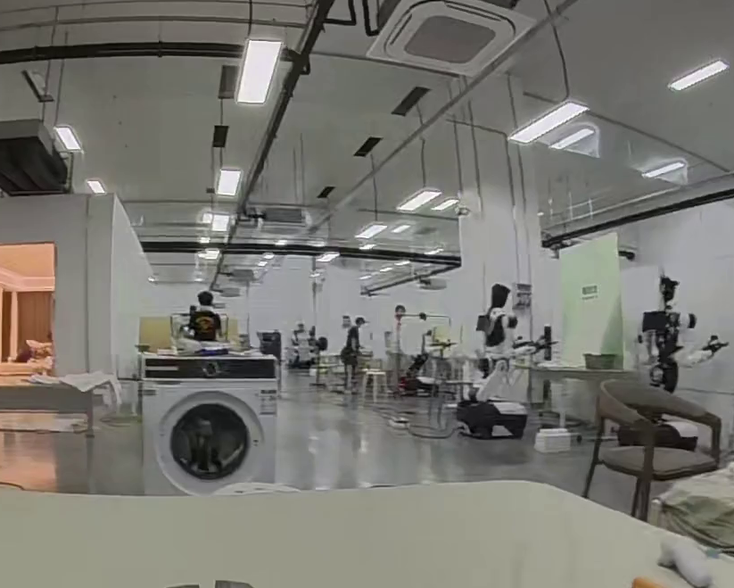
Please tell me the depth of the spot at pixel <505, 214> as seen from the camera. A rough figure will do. 7.78 metres
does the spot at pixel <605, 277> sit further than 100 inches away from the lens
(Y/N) Y
